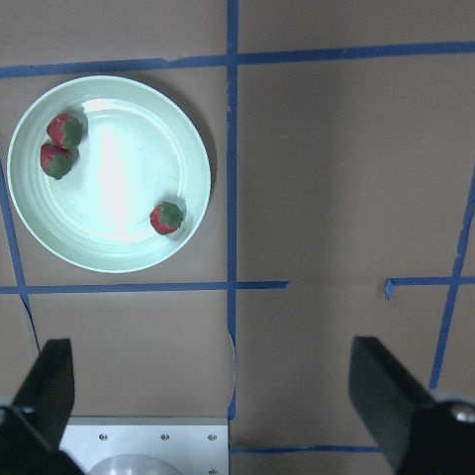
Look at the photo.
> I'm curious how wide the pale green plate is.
My estimate is 196 mm.
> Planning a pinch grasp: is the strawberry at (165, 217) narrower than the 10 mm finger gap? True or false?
False
